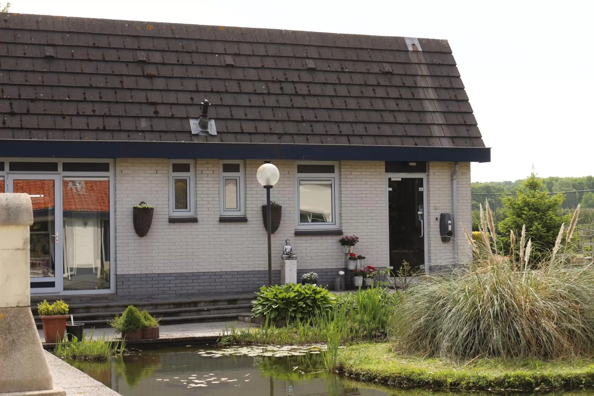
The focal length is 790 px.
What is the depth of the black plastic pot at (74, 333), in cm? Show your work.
Edge pixels: (77, 323), (77, 341)
Real size ≈ 25.9 cm
Size in pixels = 341 − 323 = 18 px
Distance = focal length × real size / size in pixels = 790 × 25.9 / 18 = 1136.7 cm
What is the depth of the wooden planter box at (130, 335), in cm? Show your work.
Edge pixels: (121, 335), (142, 334)
Real size ≈ 30.5 cm
Size in pixels = √((142 − 121)² + (335 − 334)²) = 21 px
Distance = focal length × real size / size in pixels = 790 × 30.5 / 21 = 1147.4 cm
